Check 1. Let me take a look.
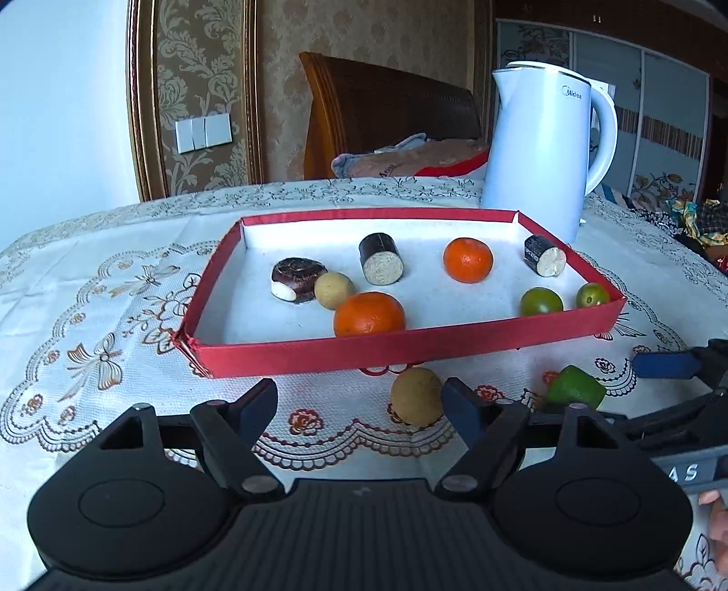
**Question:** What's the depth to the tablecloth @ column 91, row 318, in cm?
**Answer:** approx. 23.3 cm

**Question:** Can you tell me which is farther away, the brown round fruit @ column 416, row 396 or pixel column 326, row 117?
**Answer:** pixel column 326, row 117

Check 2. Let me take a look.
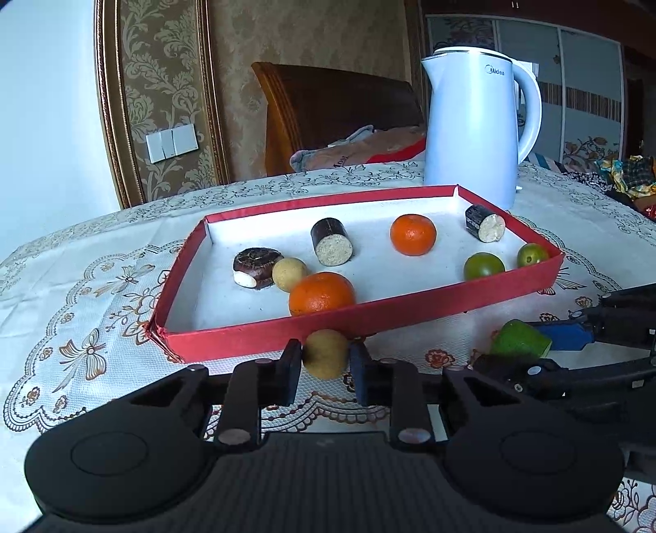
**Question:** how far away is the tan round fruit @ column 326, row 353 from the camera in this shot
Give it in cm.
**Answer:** approx. 14.6 cm

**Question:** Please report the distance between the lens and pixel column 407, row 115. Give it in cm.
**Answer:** approx. 210.1 cm

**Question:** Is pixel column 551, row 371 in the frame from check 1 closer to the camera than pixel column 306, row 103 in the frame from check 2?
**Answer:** yes

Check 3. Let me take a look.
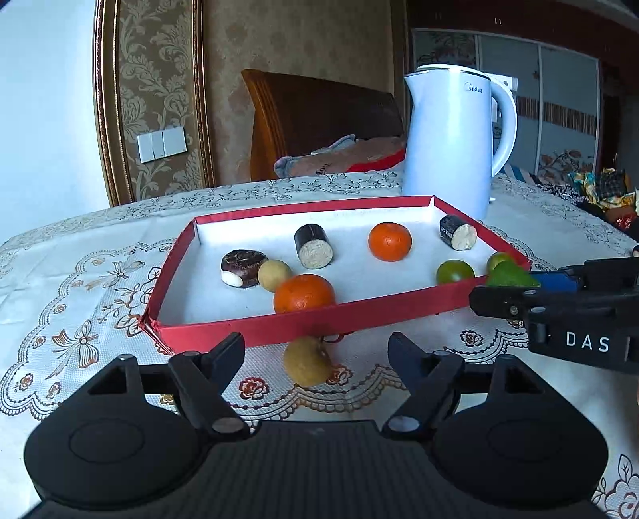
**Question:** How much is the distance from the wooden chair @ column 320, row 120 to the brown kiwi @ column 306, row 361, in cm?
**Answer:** approx. 145.5 cm

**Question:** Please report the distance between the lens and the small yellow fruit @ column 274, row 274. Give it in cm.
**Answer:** approx. 24.3 cm

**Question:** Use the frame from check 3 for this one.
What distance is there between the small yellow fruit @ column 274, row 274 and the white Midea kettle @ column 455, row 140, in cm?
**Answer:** approx. 32.2 cm

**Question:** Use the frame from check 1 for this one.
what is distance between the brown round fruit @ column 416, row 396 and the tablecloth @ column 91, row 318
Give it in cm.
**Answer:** approx. 27.9 cm

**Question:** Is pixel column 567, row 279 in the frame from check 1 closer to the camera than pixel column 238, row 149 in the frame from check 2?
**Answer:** yes

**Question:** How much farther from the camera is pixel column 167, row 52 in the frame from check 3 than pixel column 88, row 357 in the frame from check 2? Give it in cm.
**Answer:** 50.7 cm

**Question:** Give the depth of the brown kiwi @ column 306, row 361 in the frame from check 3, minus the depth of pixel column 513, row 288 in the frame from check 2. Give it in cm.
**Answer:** -4.1 cm

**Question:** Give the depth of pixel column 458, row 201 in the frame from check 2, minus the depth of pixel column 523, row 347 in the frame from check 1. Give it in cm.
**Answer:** 14.2 cm

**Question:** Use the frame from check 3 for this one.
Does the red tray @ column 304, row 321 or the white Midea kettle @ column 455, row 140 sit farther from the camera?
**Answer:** the white Midea kettle

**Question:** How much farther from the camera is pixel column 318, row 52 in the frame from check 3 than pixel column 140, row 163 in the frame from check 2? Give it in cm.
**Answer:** 66.2 cm

